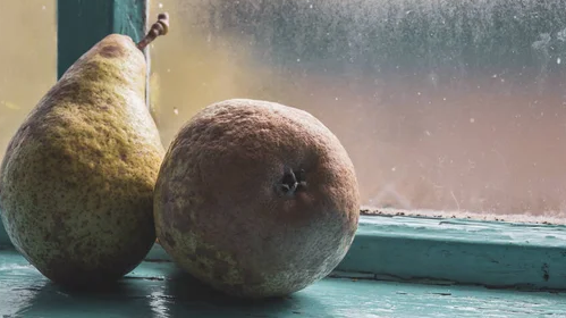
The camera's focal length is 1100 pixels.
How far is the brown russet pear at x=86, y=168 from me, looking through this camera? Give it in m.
The brown russet pear at x=86, y=168 sits about 0.427 m away.
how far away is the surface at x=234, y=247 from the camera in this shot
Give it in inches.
The camera is 16.0 in from the surface at x=234, y=247.
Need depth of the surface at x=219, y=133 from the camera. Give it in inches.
Maybe 16.5 in.
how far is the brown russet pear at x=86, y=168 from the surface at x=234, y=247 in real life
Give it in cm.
Best guess: 6.8 cm.
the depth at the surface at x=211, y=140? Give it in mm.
About 419 mm.
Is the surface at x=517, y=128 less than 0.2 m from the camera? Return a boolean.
False
